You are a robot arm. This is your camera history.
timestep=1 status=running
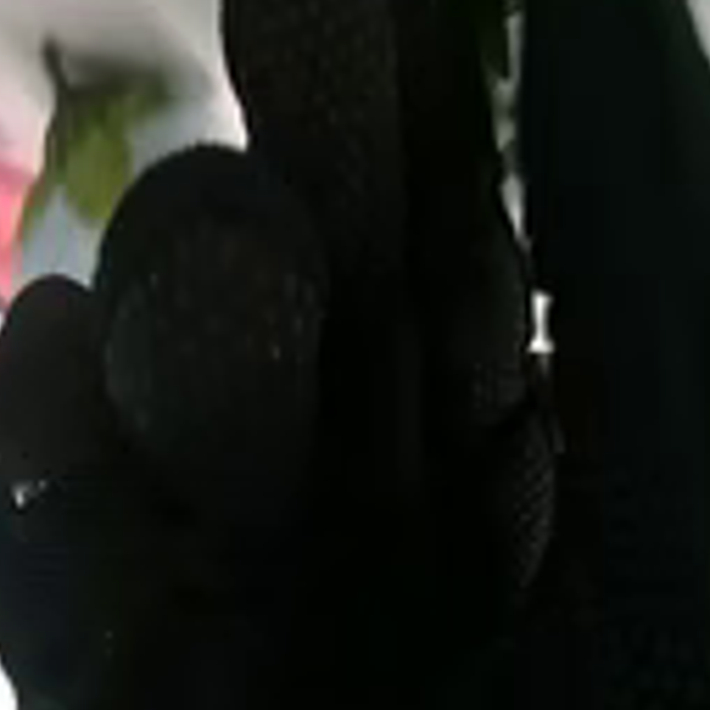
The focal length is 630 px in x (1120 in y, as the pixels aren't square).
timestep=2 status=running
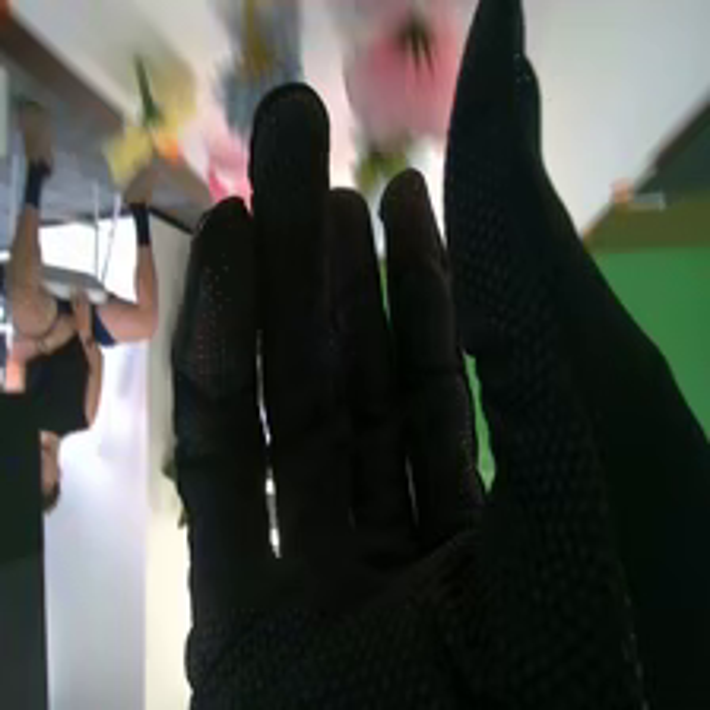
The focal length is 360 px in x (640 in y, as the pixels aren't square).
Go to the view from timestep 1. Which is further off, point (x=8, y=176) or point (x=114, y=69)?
Point (x=8, y=176).
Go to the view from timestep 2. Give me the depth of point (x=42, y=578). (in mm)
About 587 mm.
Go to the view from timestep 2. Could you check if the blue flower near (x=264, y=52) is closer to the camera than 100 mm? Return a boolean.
False
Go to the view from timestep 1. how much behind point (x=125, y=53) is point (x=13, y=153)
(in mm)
About 34 mm.
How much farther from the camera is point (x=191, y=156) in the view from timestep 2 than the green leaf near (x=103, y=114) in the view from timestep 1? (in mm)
94 mm.
